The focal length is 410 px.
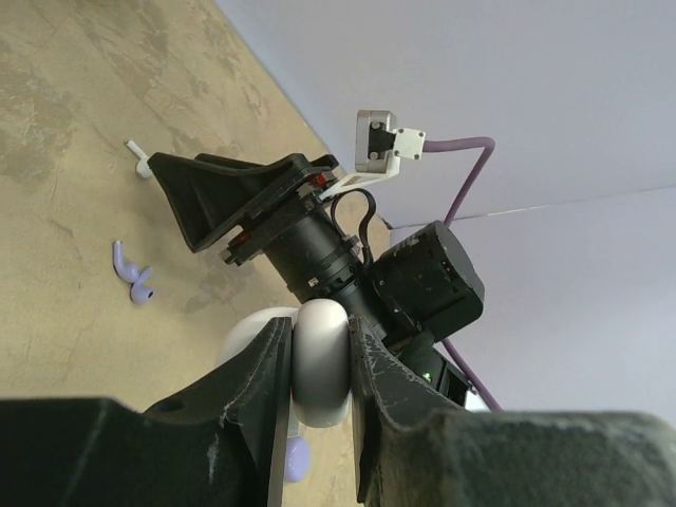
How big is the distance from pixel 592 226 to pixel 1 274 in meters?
0.933

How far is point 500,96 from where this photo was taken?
0.612 metres

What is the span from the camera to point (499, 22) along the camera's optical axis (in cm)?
50.1

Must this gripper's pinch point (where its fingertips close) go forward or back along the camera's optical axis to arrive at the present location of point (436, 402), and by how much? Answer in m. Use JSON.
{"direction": "back", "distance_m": 0.072}

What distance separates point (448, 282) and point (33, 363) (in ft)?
0.865

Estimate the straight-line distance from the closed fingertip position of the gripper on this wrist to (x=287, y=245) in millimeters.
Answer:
150

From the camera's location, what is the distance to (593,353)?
2.460ft

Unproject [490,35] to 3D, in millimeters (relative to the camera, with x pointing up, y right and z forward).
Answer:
(283, 188, 519)

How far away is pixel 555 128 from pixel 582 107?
0.176ft

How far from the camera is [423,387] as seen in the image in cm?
8.6

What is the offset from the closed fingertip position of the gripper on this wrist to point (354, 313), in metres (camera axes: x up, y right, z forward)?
(-0.015, 0.016, 0.146)

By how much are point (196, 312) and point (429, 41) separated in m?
0.440

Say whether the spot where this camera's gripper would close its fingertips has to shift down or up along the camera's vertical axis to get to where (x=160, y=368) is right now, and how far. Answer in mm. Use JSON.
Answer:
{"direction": "down", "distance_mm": 66}

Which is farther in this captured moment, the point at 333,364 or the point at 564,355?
the point at 564,355

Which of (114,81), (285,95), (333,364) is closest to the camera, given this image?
(333,364)

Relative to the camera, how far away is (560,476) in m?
0.031

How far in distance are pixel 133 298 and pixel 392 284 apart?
0.198m

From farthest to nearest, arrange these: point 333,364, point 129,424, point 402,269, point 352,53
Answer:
point 352,53, point 402,269, point 333,364, point 129,424

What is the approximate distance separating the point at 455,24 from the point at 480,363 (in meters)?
0.607

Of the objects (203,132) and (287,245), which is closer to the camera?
(287,245)

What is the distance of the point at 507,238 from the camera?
90.0cm

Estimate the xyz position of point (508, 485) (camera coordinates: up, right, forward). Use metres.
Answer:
(-0.017, 0.012, 0.030)

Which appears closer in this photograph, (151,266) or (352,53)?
(151,266)

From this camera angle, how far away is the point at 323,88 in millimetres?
610

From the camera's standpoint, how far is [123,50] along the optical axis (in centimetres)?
33.7

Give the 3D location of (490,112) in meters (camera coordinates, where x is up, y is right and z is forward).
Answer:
(0.227, 0.232, 0.643)

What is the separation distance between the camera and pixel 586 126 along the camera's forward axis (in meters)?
0.661
